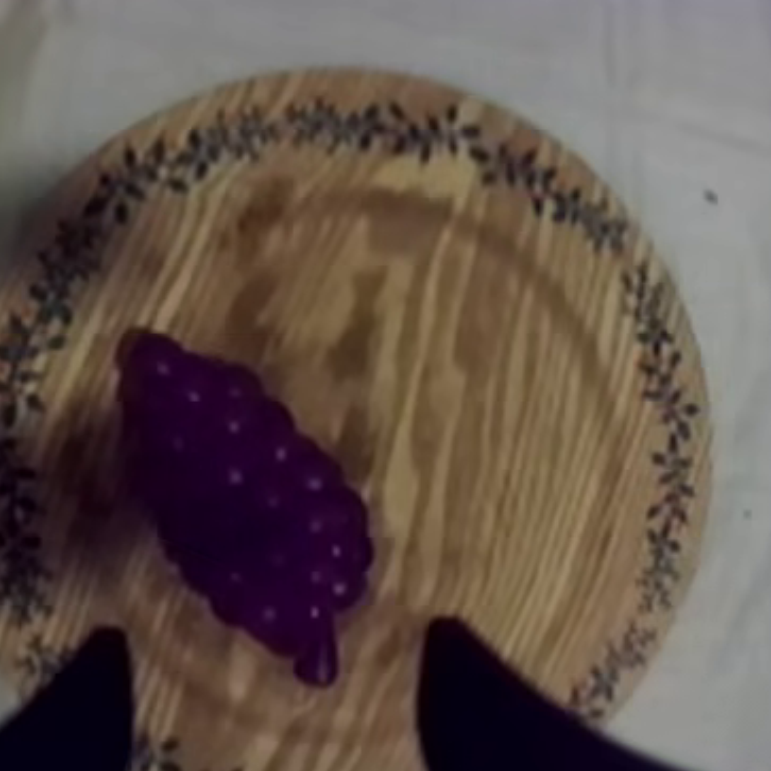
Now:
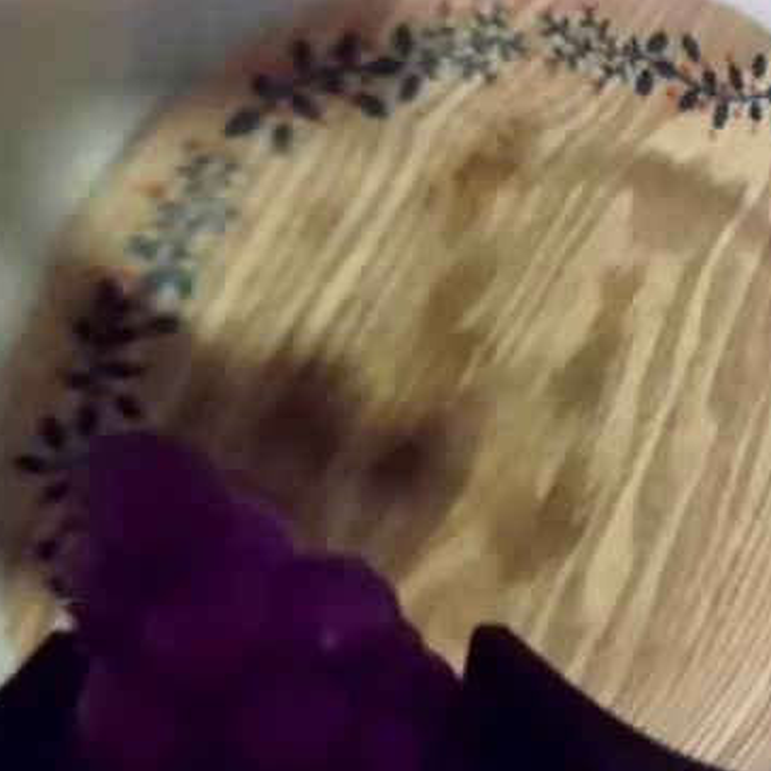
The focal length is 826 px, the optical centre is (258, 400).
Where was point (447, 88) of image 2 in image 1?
[226, 167]
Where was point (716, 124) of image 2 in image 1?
[423, 160]
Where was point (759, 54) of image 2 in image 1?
[451, 105]
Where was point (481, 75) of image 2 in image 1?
[248, 155]
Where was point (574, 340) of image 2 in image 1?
[340, 325]
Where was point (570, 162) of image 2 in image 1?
[318, 204]
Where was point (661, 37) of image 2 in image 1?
[374, 108]
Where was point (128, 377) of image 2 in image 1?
[33, 381]
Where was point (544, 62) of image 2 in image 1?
[291, 140]
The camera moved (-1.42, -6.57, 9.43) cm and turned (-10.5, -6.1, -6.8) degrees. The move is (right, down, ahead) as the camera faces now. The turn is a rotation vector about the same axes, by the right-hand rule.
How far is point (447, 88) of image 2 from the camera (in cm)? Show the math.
Same point in image 1: (226, 167)
Lens distortion: too large to triangulate
Depth by eye ~ 19.8 cm
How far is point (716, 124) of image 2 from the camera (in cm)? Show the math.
Same point in image 1: (423, 160)
Lens distortion: too large to triangulate
Depth by eye ~ 19.8 cm
